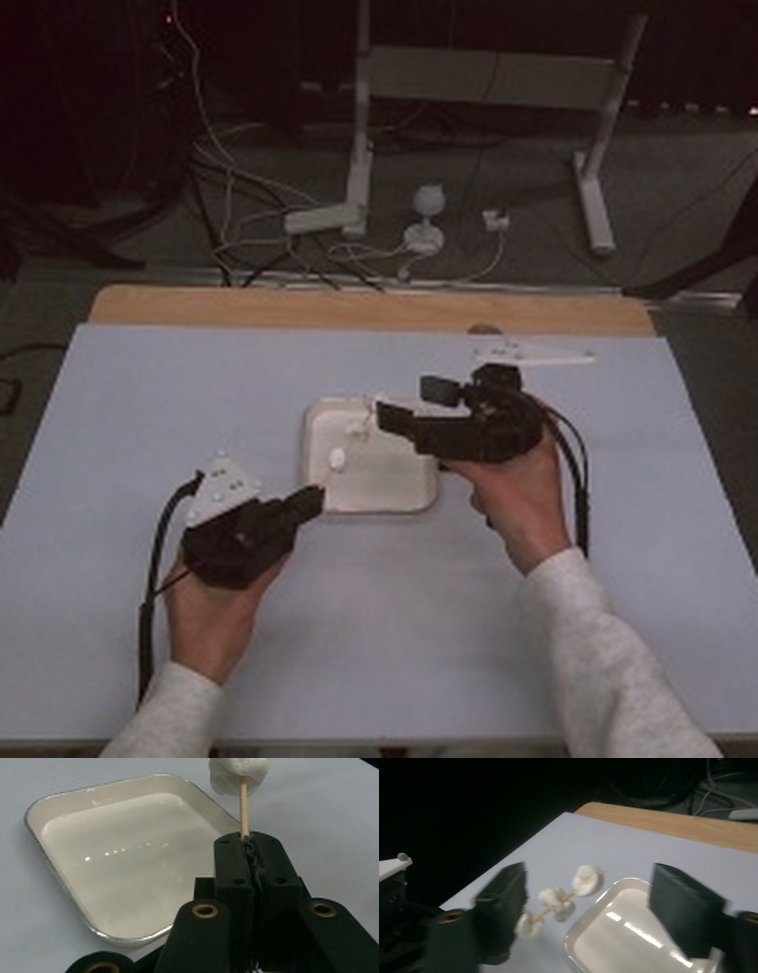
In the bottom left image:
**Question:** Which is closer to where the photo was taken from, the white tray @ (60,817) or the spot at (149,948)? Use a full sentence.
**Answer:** From the camera's viewpoint, the closer of the white tray @ (60,817) and the spot at (149,948) is the spot at (149,948).

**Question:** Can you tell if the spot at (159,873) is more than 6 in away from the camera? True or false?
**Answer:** true

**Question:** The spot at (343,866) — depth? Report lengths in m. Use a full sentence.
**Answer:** From the viewpoint of this photo, the spot at (343,866) is 0.289 m away.

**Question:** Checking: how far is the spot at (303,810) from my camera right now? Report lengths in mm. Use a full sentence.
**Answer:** The distance between the lens and the spot at (303,810) is 346 mm.

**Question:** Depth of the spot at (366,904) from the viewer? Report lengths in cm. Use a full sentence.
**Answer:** From where the picture was taken, the spot at (366,904) is about 25.8 cm away.

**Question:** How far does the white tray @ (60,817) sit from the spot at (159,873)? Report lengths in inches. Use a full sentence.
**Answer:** Between the spot at (159,873) and the white tray @ (60,817), the distance is 3.8 in.

